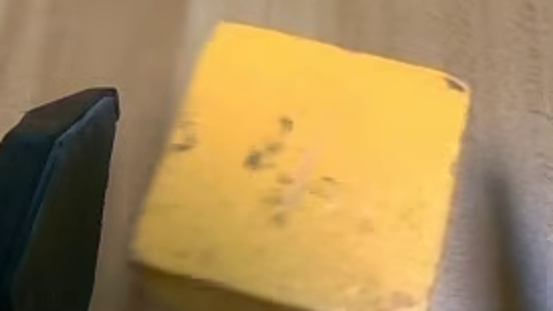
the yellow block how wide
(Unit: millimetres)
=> 38
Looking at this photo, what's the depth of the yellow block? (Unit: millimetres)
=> 104
